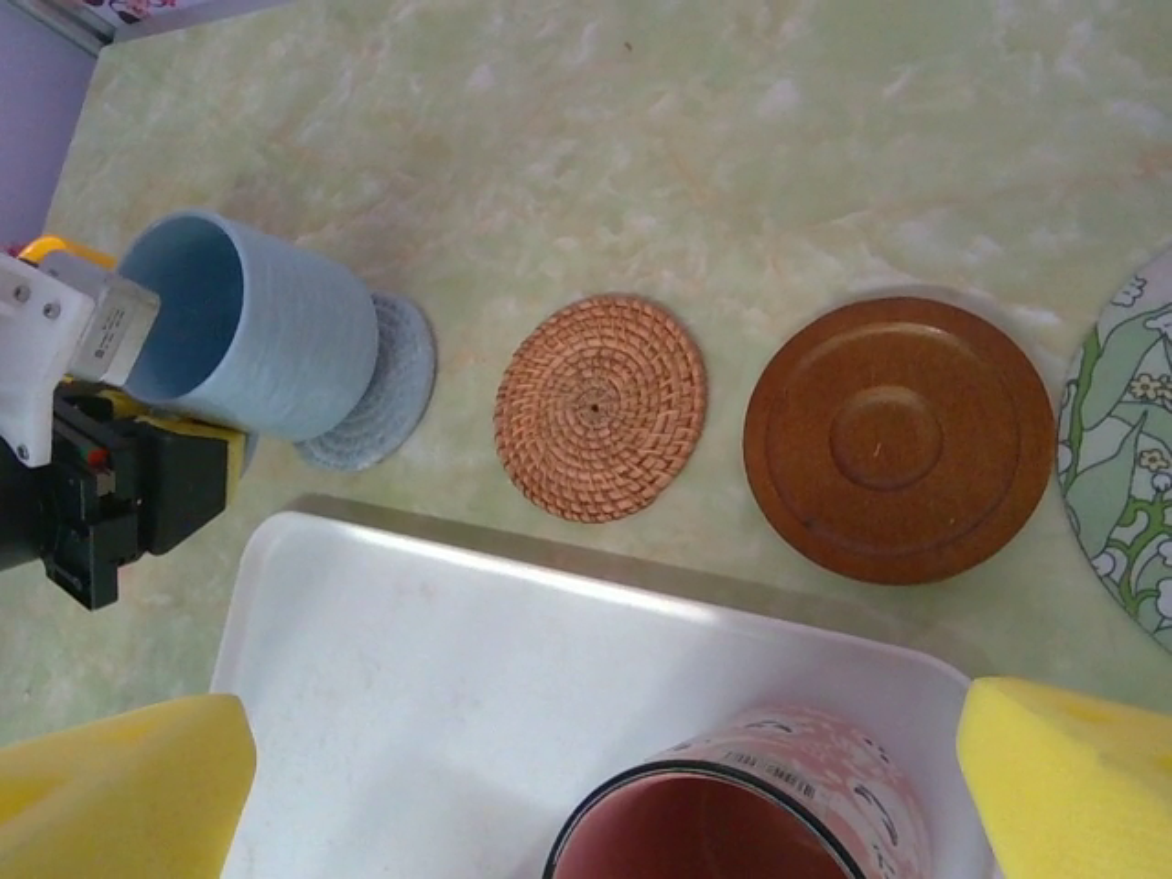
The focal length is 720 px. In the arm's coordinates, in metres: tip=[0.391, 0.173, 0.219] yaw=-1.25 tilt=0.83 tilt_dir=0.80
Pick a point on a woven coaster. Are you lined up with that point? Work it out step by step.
Woven coaster: pixel (599, 409)
Where the gripper would land if lowered straight down: (844, 667)
Error right in the picture ≈ -0.096 m
Error up in the picture ≈ 0.115 m
Picture right, in the arm's axes = (cos(yaw), sin(yaw)) = (cos(-1.25), sin(-1.25)) = (0.315, -0.949)
Picture up, in the arm's axes = (-sin(yaw), cos(yaw)) = (0.949, 0.315)
Move = error right × picture right + error up × picture up = -0.096 × (0.315, -0.949) + 0.115 × (0.949, 0.315) = (0.079, 0.127) m
New position = tip + move = (0.391, 0.173) + (0.079, 0.127) = (0.470, 0.300) m
Length of the move = √(0.079² + 0.127²) = 0.150 m
Lined up (within 0.02 m)? 0.150 ≥ 0.02, so no
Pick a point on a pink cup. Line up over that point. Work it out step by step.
Pink cup: pixel (751, 826)
Where the gripper would land if lowered straight down: (844, 667)
Error right in the picture ≈ -0.039 m
Error up in the picture ≈ -0.056 m
Picture right, in the arm's axes = (cos(yaw), sin(yaw)) = (cos(-1.25), sin(-1.25)) = (0.315, -0.949)
Picture up, in the arm's axes = (-sin(yaw), cos(yaw)) = (0.949, 0.315)
Move = error right × picture right + error up × picture up = -0.039 × (0.315, -0.949) + (-0.056) × (0.949, 0.315) = (-0.065, 0.019) m
New position = tip + move = (0.391, 0.173) + (-0.065, 0.019) = (0.326, 0.192) m
Length of the move = √((-0.065)² + 0.019²) = 0.068 m
Lined up already (within 0.02 m)? 0.068 ≥ 0.02, so no
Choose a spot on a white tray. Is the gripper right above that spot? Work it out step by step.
White tray: pixel (478, 680)
Where the gripper would land if lowered straight down: (844, 667)
Error right in the picture ≈ -0.165 m
Error up in the picture ≈ -0.004 m
Picture right, in the arm's axes = (cos(yaw), sin(yaw)) = (cos(-1.25), sin(-1.25)) = (0.315, -0.949)
Picture up, in the arm's axes = (-sin(yaw), cos(yaw)) = (0.949, 0.315)
Move = error right × picture right + error up × picture up = -0.165 × (0.315, -0.949) + (-0.004) × (0.949, 0.315) = (-0.056, 0.155) m
New position = tip + move = (0.391, 0.173) + (-0.056, 0.155) = (0.335, 0.328) m
Length of the move = √((-0.056)² + 0.155²) = 0.165 m
Lined up (within 0.02 m)? 0.165 ≥ 0.02, so no
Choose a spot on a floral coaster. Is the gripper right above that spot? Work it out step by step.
Floral coaster: pixel (1127, 497)
Where the gripper would land if lowered straight down: (844, 667)
Error right in the picture ≈ 0.097 m
Error up in the picture ≈ 0.053 m
Picture right, in the arm's axes = (cos(yaw), sin(yaw)) = (cos(-1.25), sin(-1.25)) = (0.315, -0.949)
Picture up, in the arm's axes = (-sin(yaw), cos(yaw)) = (0.949, 0.315)
Move = error right × picture right + error up × picture up = 0.097 × (0.315, -0.949) + 0.053 × (0.949, 0.315) = (0.081, -0.075) m
New position = tip + move = (0.391, 0.173) + (0.081, -0.075) = (0.472, 0.098) m
Length of the move = √(0.081² + (-0.075)²) = 0.110 m
Lined up (within 0.02 m)? 0.110 ≥ 0.02, so no
